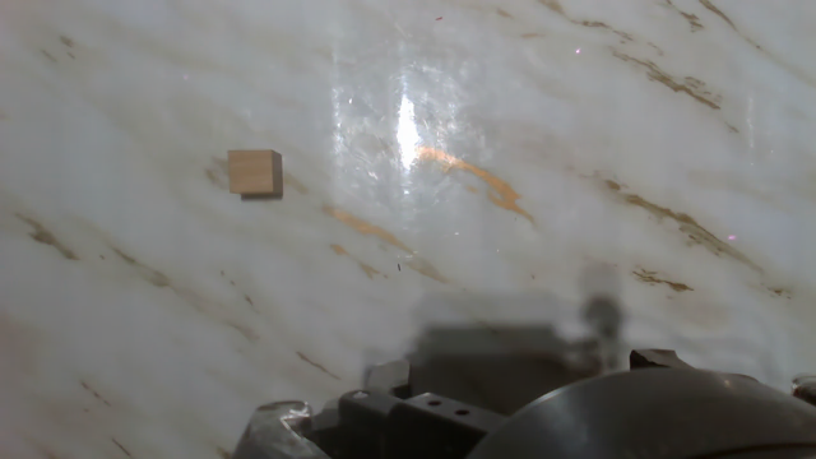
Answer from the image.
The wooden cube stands 2.9 cm high.
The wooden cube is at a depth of 39.8 cm.
